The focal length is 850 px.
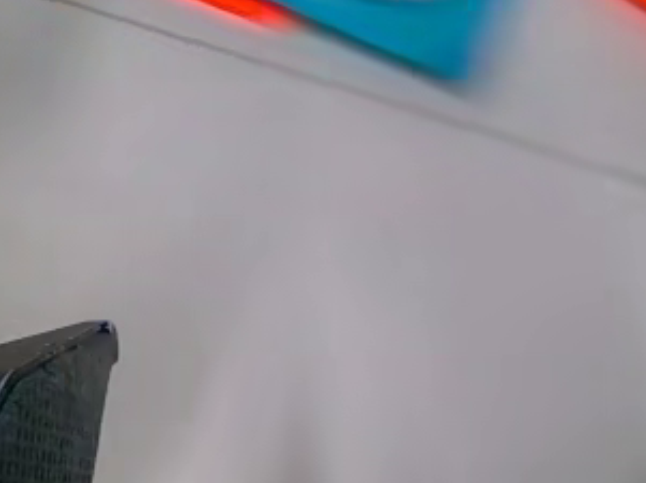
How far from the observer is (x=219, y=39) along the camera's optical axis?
285 millimetres

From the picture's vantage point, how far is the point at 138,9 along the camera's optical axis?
286 mm

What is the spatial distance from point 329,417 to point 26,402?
4.76 inches

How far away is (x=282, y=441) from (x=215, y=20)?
163mm

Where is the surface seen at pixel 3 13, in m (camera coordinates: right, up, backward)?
(-0.098, 0.069, -0.265)

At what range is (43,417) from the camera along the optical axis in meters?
0.076

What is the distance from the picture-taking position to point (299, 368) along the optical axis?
196mm

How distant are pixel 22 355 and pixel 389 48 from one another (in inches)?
9.69

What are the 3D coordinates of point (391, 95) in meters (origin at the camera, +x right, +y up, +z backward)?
(0.023, 0.048, -0.288)

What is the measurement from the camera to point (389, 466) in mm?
182

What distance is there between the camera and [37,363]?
78mm

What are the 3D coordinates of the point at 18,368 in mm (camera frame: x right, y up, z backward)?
(-27, -11, -74)

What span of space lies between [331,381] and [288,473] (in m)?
0.028

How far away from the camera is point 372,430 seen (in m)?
0.188

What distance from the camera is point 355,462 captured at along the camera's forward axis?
18.1 centimetres

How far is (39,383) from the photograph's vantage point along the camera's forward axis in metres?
0.076
